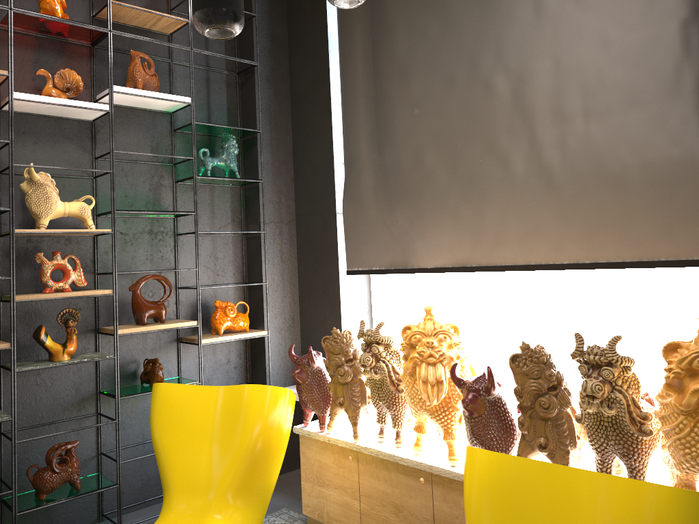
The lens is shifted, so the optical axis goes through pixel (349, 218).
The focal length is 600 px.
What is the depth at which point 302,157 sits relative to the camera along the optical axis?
13.8ft

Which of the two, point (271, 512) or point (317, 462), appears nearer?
point (317, 462)

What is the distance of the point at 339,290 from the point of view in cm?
391

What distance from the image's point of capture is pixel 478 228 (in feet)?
10.2

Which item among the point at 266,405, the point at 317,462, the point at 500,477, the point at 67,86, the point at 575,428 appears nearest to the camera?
the point at 500,477

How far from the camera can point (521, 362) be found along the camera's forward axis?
2.19 meters

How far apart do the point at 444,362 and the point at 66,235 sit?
2219 mm

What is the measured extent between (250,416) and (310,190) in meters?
1.94

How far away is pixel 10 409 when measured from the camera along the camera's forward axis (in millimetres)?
3129

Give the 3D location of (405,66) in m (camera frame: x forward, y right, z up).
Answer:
(3.48, 0.32, 0.87)

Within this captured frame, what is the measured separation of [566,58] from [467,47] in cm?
58

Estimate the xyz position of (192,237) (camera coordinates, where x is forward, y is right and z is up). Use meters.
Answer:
(3.91, -1.01, -0.13)

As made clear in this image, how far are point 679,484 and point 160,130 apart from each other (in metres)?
3.26

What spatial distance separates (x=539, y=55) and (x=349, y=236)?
159 centimetres

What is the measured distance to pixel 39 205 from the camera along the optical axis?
10.2 feet

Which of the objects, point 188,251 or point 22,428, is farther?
point 188,251

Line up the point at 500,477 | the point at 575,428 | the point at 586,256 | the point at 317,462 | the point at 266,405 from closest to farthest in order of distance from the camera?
the point at 500,477
the point at 575,428
the point at 266,405
the point at 586,256
the point at 317,462

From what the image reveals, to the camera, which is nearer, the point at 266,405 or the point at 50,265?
the point at 266,405

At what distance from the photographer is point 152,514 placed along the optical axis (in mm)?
3449

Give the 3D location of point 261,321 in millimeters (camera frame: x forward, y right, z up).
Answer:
(4040, -591, -692)

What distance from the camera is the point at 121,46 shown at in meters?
3.70

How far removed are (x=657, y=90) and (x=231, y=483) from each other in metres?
2.37

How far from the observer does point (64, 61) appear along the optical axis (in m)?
3.46
